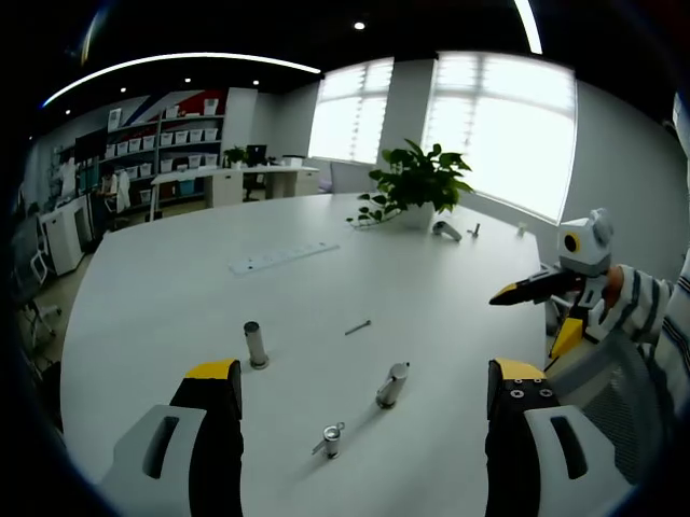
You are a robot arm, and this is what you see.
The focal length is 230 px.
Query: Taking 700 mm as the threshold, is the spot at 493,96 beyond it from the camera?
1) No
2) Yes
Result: 2) Yes
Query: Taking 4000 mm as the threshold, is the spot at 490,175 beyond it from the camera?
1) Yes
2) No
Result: 2) No
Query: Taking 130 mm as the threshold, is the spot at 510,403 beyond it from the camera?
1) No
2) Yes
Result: 1) No
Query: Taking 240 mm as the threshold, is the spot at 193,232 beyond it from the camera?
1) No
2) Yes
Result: 2) Yes
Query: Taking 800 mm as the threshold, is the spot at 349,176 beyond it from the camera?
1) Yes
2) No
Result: 1) Yes
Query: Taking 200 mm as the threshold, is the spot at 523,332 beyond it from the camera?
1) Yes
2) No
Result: 1) Yes
